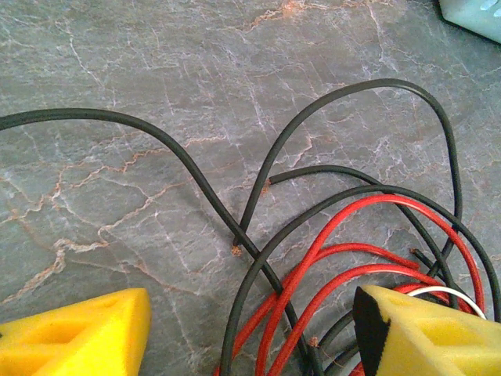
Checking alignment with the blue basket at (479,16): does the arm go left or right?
right
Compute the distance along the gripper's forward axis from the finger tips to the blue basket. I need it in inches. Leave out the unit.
6.8
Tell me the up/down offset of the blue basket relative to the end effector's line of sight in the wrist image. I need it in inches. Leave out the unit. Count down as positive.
-3.4
